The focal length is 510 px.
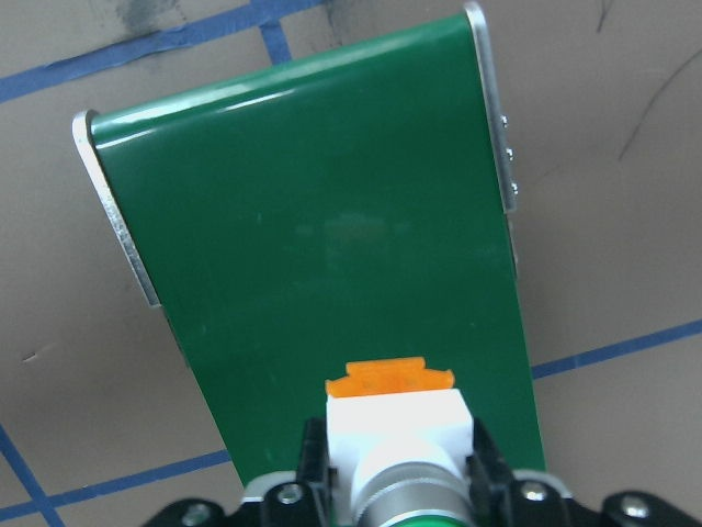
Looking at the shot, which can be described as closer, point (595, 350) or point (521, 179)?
point (521, 179)

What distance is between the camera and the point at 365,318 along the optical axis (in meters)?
0.223

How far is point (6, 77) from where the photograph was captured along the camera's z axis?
0.249 m

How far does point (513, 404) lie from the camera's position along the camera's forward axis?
240 millimetres

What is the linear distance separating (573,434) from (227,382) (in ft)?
0.786

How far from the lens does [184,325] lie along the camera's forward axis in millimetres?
220

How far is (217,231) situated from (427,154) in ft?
0.296

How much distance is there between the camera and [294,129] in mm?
196

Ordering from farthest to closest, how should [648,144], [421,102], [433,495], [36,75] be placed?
[648,144] → [36,75] → [421,102] → [433,495]

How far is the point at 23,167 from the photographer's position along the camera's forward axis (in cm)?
26.4

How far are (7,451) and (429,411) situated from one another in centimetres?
31.5

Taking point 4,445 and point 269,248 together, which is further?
point 4,445

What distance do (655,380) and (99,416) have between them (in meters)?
0.356

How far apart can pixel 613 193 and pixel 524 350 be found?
0.118 m

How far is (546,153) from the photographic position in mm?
277

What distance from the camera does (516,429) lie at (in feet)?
0.804

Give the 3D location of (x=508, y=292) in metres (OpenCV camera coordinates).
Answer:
(0.066, 0.014, 0.222)

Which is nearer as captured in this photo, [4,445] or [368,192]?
[368,192]

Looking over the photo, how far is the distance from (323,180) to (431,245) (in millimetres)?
53

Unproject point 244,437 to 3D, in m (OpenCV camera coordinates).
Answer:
(-0.053, 0.083, 0.239)

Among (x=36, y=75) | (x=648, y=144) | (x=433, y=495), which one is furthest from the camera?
(x=648, y=144)

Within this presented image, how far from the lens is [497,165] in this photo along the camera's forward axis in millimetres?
204

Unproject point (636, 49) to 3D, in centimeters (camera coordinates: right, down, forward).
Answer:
(14.5, -10.9, 26.1)
